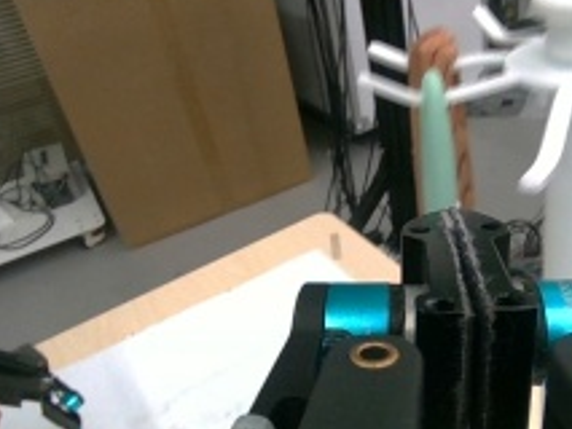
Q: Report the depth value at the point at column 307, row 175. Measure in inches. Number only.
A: 91.4
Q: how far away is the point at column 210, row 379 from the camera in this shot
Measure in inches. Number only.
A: 25.8
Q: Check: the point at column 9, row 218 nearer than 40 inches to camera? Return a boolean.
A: False
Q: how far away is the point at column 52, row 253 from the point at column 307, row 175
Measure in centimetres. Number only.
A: 96.0
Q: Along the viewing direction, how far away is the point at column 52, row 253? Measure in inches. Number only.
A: 89.1
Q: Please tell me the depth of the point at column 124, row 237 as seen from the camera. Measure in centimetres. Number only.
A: 215.1
